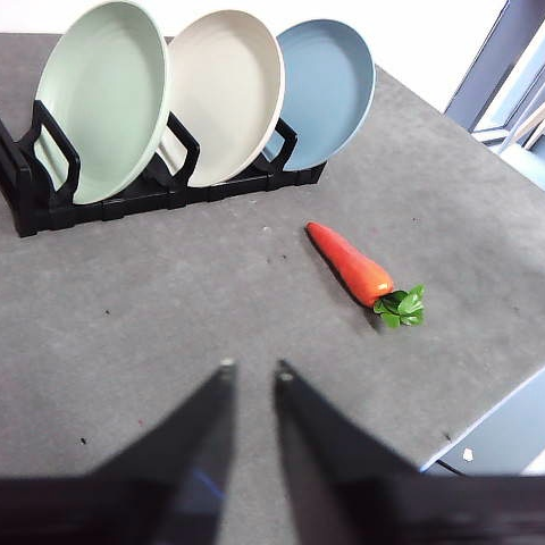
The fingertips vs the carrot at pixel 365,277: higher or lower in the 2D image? lower
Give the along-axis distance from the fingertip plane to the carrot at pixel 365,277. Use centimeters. 40.8 centimeters
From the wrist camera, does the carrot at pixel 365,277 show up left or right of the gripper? right
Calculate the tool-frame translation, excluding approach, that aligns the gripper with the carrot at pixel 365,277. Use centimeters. right 11.9 centimeters / down 12.8 centimeters
